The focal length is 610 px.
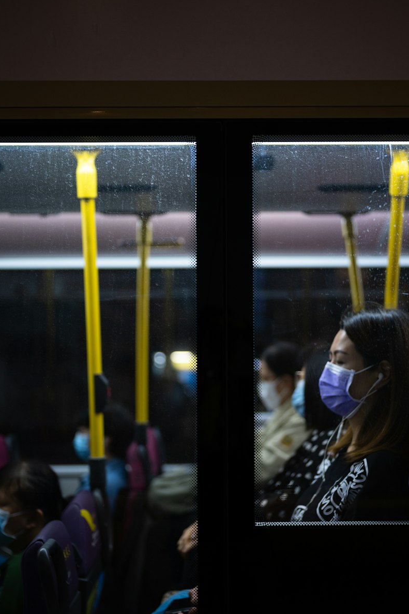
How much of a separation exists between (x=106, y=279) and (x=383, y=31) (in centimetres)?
107

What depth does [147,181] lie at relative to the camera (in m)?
1.79

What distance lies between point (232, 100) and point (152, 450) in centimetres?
136

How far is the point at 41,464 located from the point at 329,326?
96cm

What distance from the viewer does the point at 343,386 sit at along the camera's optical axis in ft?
5.99

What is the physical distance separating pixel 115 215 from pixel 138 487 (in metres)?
1.31

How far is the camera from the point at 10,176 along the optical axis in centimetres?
181

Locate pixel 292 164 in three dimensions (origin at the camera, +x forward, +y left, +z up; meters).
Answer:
(1.76, -0.26, 0.41)

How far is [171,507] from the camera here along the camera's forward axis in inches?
71.4

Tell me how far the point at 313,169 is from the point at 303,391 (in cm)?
76

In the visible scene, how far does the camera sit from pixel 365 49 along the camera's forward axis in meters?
1.70

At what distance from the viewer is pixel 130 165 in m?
1.79

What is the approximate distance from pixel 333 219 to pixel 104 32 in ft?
2.77

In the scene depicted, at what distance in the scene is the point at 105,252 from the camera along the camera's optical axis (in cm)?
186

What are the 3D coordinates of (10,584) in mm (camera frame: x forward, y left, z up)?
(1848, 574, -821)

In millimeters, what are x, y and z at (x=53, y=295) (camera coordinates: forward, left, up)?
(1837, 450, 35)

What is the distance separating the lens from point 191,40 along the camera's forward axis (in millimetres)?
1708

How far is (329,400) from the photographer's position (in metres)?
1.86
